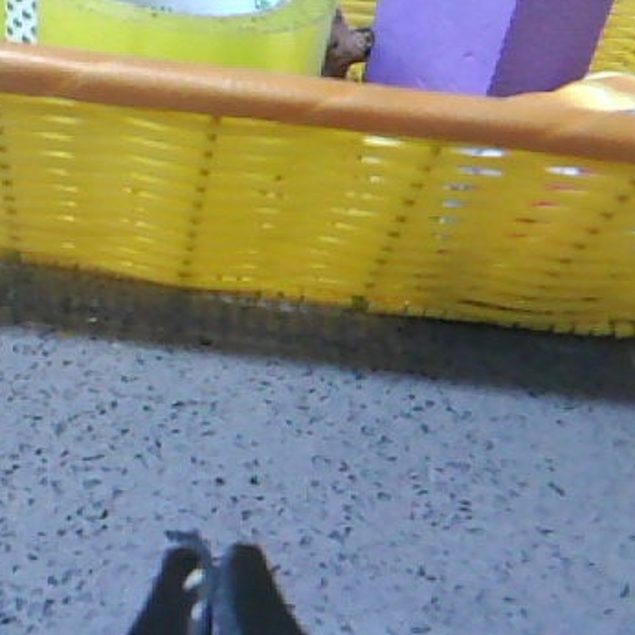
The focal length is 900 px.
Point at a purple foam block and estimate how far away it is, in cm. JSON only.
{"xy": [474, 17], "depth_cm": 31.5}
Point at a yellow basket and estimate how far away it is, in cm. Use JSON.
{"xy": [193, 177], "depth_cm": 19.3}
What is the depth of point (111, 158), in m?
0.190
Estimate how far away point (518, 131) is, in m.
0.172
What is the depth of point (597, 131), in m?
0.172
